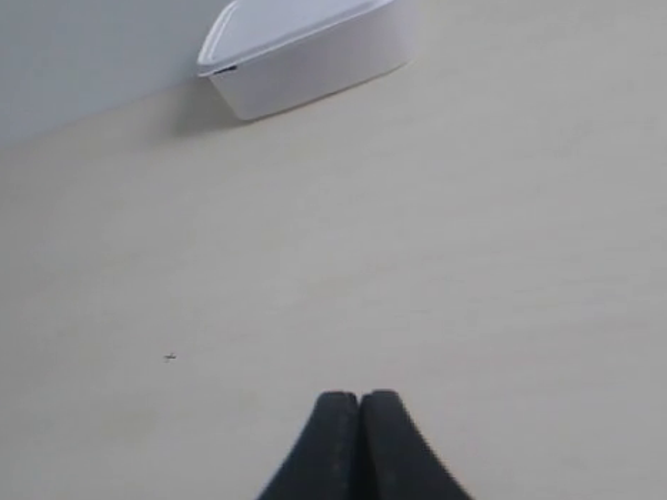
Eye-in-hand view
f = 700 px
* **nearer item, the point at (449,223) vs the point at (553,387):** the point at (553,387)
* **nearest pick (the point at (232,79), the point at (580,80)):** the point at (580,80)
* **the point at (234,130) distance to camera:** 61.8 centimeters
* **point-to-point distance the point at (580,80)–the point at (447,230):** 13.7 centimeters
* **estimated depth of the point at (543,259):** 35.3 centimeters
